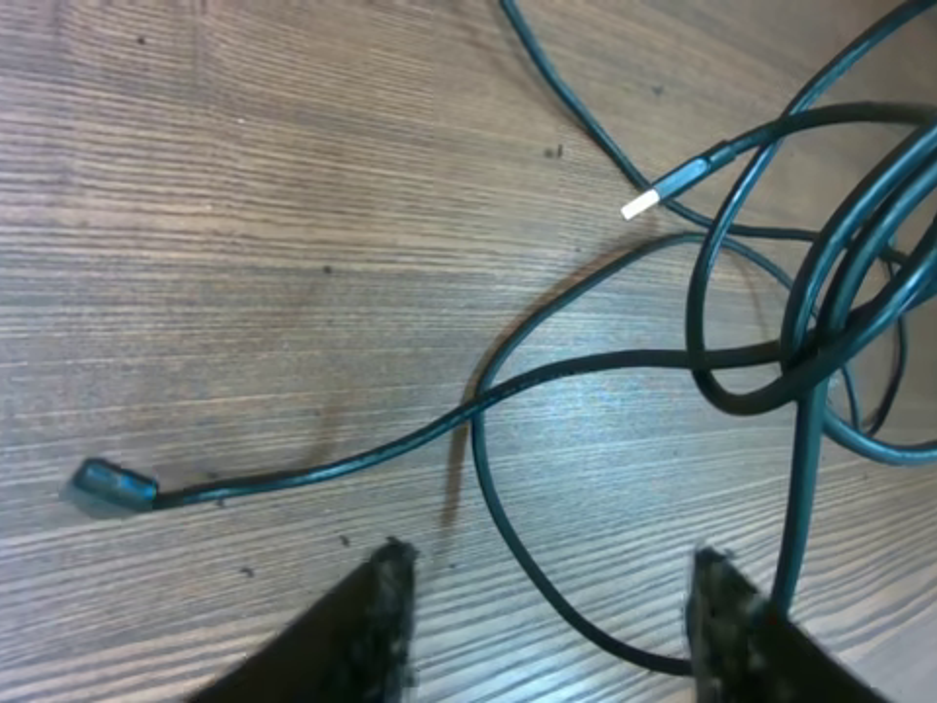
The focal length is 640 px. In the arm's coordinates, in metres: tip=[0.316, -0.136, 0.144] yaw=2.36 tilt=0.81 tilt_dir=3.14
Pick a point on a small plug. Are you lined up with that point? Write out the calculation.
Small plug: at (110, 485)
Going straight down, the gripper lands at: (287, 474)
Offset right in the picture ≈ -0.052 m
Offset up in the picture ≈ -0.001 m
Picture right, in the arm's axes = (cos(yaw), sin(yaw)) = (cos(2.36), sin(2.36)) = (-0.710, 0.704)
Picture up, in the arm's axes = (-sin(yaw), cos(yaw)) = (-0.704, -0.710)
Move = offset right × picture right + offset up × picture up = -0.052 × (-0.710, 0.704) + (-0.001) × (-0.704, -0.710) = (0.038, -0.036) m
Target = tip + move = (0.316, -0.136) + (0.038, -0.036) = (0.354, -0.172) m
Distance to move = √(0.038² + (-0.036)²) = 0.052 m
Lined up (within 0.02 m)? 0.052 ≥ 0.02, so no
